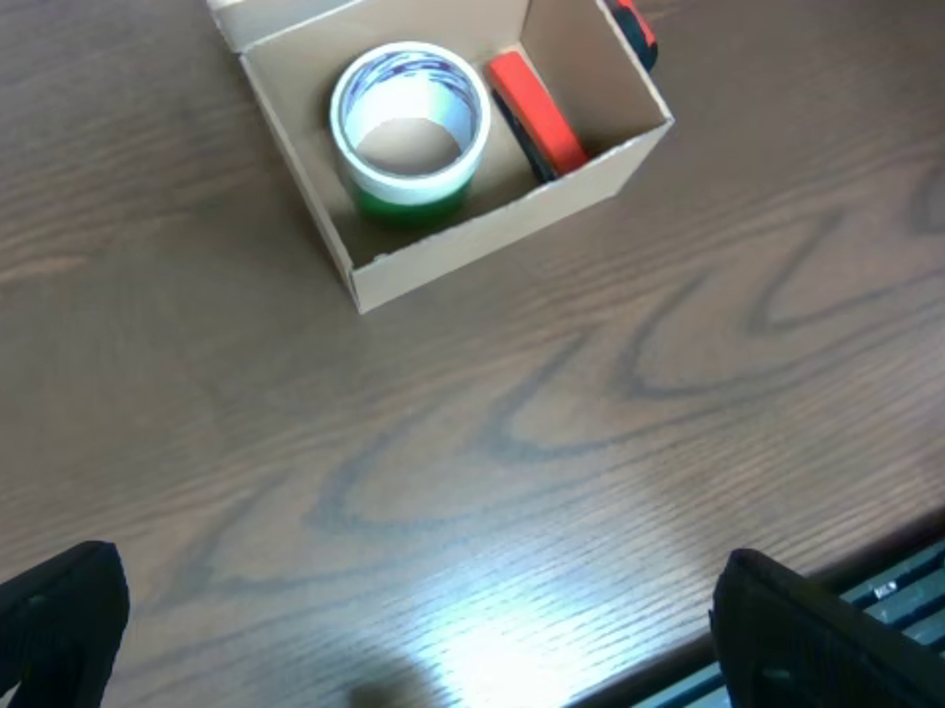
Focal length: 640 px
Input: Please say distance from gripper finger tip until the white tape roll.
Output: 14.0 inches
Input: What lateral offset separates the box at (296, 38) from the gripper's fingertips?
Output: Left by 2.6 inches
Input: Along the approach direction, how far is the box past the fingertips?
Output: 12.5 inches
Input: To get the box straight ahead of the gripper, up or down in its camera view?
Output: Up
